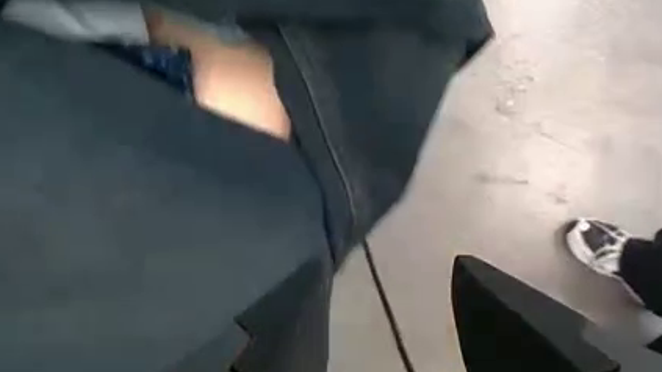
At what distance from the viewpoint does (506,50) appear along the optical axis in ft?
3.718

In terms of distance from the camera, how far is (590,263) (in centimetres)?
100.3

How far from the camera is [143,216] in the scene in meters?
0.259

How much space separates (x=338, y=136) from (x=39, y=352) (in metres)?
0.187

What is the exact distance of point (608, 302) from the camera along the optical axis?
39.95 inches

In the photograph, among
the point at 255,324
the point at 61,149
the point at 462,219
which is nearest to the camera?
the point at 255,324

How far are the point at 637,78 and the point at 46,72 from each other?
4.206 ft

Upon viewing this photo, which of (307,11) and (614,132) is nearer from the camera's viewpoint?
(307,11)

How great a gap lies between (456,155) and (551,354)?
1.015m

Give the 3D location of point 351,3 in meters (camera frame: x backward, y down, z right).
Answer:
(-0.266, -0.095, 0.011)

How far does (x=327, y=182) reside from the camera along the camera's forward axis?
11.77 inches

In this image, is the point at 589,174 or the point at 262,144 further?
the point at 589,174

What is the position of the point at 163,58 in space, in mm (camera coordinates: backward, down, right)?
(-297, -74, -96)

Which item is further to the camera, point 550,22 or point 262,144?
point 550,22

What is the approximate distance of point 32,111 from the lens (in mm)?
259

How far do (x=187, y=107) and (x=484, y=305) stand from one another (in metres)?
0.246

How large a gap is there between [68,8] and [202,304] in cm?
17.0

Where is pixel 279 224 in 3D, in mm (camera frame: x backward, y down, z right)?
(-284, 21, -28)

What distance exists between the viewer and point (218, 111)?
0.300 metres

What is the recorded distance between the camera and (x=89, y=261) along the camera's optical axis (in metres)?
0.241

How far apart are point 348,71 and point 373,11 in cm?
3.7

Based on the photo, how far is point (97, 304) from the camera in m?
0.243

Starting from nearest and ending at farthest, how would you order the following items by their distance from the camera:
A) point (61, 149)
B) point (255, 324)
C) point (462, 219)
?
point (255, 324) < point (61, 149) < point (462, 219)
